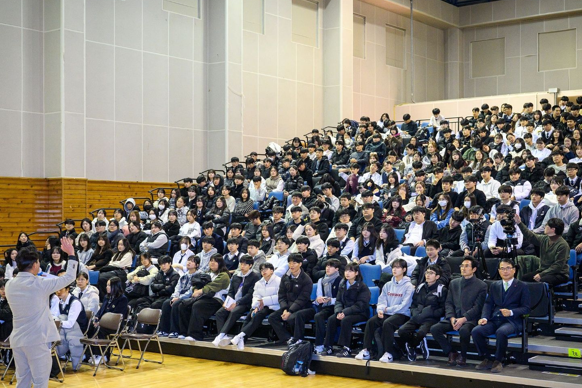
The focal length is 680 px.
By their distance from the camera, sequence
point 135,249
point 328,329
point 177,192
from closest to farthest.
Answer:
point 328,329 < point 135,249 < point 177,192

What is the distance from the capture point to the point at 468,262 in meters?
7.69

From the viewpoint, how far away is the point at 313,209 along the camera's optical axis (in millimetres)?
10809

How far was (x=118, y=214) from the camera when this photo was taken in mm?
13237

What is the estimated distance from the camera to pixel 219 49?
1826cm

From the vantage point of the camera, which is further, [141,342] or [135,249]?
[135,249]

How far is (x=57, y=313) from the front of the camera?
8.77 meters

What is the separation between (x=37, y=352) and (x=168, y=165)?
12288 mm

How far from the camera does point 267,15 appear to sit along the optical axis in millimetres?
19815

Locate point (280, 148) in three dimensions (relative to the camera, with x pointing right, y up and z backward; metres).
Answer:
(-0.28, 1.26, -18.79)

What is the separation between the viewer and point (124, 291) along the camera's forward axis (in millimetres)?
10440

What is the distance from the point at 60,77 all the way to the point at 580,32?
16.8 m

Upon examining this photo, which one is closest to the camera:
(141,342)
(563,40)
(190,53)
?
(141,342)

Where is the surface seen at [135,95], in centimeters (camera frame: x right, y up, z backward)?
(-385, 243, -1686)

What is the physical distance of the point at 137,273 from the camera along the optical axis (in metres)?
10.8

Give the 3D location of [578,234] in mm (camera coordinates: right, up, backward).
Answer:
(3736, -527, -8920)

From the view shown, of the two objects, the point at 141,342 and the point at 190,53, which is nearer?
the point at 141,342

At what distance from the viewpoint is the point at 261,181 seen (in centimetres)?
1421

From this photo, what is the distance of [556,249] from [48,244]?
372 inches

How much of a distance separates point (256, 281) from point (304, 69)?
40.8ft

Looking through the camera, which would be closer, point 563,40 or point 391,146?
point 391,146

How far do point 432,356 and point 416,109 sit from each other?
51.3 ft

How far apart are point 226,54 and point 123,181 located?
4.44 m
